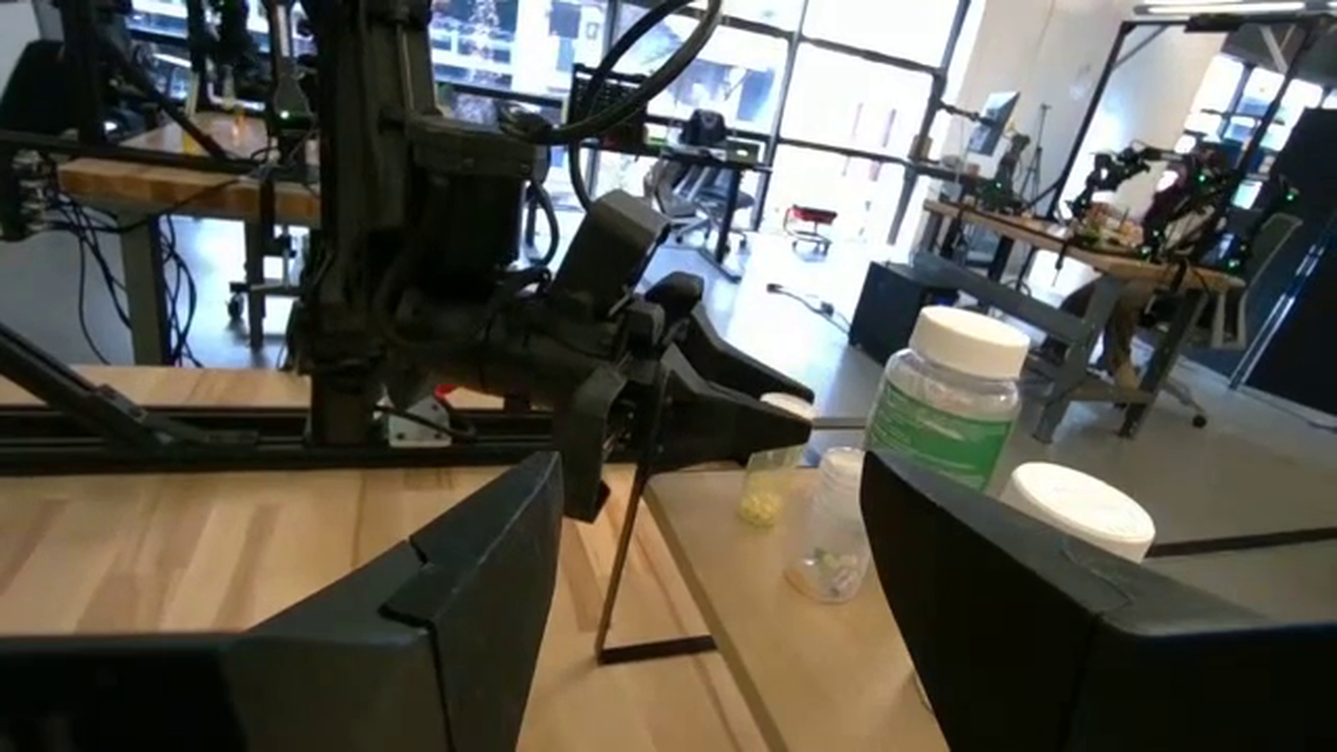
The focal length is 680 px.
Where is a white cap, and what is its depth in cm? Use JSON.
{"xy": [964, 341], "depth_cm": 29.9}
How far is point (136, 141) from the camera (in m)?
1.38
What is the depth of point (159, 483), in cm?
50.3
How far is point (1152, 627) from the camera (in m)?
0.06
